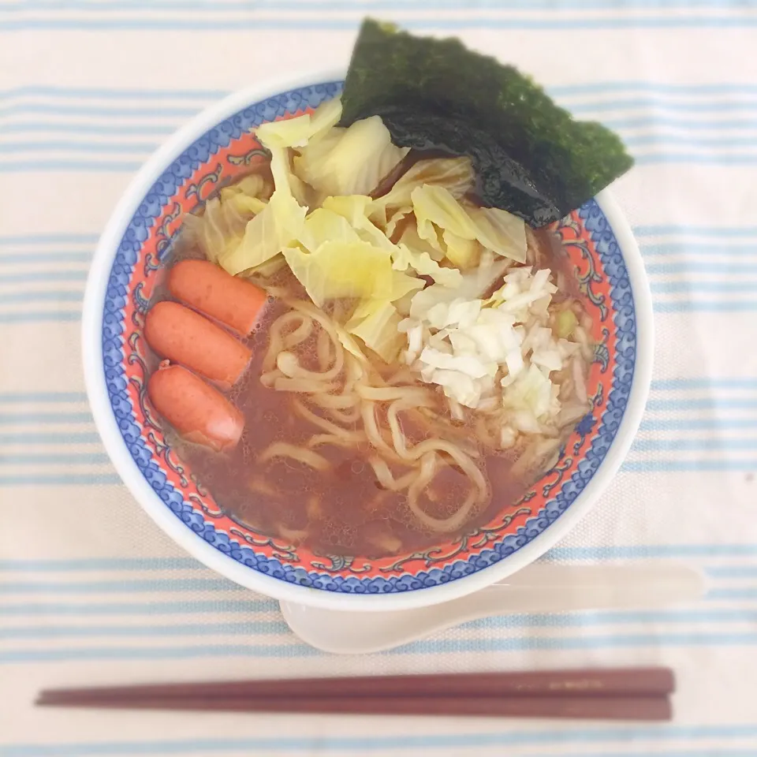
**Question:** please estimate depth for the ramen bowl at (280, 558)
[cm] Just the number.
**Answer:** 35.1

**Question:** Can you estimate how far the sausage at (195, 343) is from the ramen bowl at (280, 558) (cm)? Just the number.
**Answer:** 7.9

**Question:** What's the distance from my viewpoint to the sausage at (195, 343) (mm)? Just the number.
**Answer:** 371

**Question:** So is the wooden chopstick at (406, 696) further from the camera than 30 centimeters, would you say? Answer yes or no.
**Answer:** Yes.

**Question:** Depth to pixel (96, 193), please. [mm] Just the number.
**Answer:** 416

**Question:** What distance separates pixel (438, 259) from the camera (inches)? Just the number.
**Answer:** 15.2

